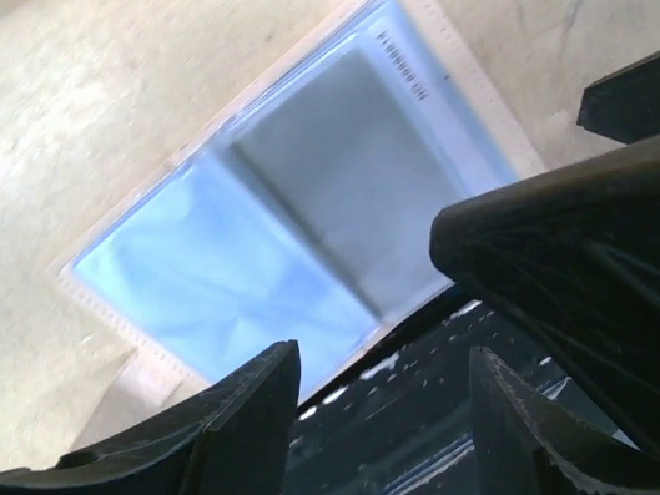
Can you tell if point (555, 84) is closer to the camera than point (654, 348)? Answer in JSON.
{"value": false}
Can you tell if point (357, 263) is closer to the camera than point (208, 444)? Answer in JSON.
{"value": false}
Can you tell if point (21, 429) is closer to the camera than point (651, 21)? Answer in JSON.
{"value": false}
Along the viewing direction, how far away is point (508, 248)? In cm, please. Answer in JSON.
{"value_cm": 8.8}
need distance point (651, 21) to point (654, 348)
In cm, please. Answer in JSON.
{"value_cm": 16.1}
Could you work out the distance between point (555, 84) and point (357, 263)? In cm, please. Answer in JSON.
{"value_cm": 9.8}
